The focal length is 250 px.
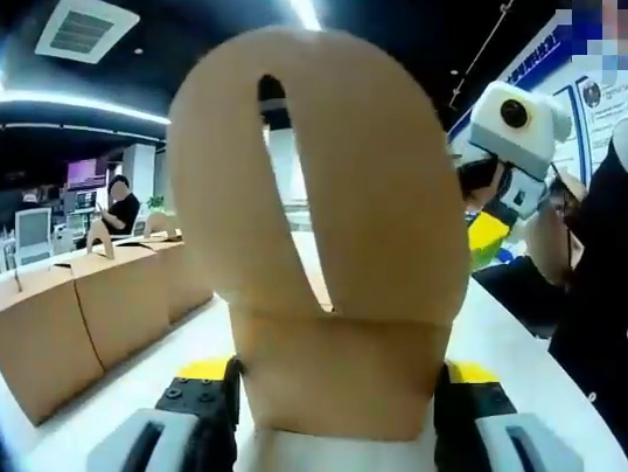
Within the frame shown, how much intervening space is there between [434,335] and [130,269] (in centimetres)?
22.3

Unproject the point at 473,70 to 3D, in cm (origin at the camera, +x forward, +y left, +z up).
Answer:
(194.0, -179.4, 197.4)

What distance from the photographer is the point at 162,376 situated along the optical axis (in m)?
0.141

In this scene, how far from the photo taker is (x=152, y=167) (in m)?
4.898

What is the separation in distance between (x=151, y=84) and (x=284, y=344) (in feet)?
12.666

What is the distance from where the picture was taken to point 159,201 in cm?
364.8

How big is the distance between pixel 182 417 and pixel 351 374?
67 mm

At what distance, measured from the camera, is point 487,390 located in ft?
0.196

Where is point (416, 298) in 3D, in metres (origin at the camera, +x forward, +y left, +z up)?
(0.069, -0.031, -0.019)

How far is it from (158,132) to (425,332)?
19.031 ft

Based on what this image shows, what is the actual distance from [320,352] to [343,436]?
0.067 metres

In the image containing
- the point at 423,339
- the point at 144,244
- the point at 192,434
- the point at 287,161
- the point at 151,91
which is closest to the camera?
the point at 192,434

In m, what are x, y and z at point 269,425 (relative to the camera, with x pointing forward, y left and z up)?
(0.110, 0.028, -0.109)

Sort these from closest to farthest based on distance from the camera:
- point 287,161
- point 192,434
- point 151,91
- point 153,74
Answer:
1. point 192,434
2. point 153,74
3. point 151,91
4. point 287,161

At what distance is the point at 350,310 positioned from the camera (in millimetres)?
76

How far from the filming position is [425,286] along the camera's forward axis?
0.066 m

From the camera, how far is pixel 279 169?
4.769m

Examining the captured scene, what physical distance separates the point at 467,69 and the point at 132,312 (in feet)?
11.065

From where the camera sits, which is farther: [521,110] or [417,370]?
[521,110]

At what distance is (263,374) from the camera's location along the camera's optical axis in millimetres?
98

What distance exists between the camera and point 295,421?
0.104 meters

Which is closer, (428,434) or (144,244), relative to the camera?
(428,434)

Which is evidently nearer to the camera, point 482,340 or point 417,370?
point 417,370
